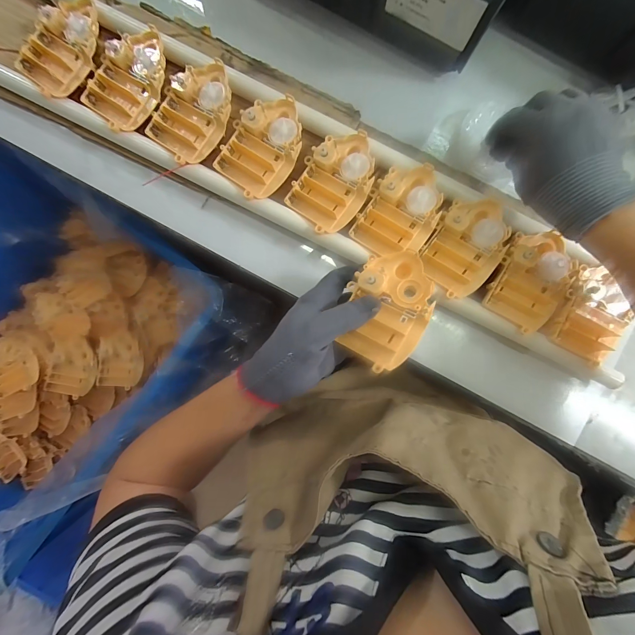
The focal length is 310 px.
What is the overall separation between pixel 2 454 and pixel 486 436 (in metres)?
0.73

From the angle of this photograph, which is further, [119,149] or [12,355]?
[12,355]

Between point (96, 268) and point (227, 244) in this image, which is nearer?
point (227, 244)

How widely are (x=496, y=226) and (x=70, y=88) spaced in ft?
1.50

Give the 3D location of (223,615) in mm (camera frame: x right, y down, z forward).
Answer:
(-53, 167, 171)

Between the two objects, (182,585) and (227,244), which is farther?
(227,244)

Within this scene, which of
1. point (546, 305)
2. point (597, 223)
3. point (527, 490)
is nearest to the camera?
point (527, 490)

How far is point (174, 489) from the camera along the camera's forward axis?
0.979 feet

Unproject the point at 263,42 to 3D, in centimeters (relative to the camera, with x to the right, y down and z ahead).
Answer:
(-6.3, -32.4, 35.9)

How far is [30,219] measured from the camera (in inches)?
21.48

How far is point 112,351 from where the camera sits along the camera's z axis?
551 mm

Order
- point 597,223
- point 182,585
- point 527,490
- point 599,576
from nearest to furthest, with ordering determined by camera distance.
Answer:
point 599,576 → point 182,585 → point 527,490 → point 597,223

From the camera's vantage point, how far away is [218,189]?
1.063 ft

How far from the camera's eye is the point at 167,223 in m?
0.35

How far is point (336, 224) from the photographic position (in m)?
0.31

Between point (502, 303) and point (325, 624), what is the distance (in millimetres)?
298

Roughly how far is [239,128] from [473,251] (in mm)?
272

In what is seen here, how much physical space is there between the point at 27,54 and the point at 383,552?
22.16 inches

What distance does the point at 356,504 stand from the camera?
0.22 metres

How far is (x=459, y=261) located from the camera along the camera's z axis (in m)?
0.32

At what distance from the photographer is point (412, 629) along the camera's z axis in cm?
16.3

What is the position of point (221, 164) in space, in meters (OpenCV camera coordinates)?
(-0.100, -0.159, 0.317)

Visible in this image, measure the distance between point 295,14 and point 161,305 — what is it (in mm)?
470
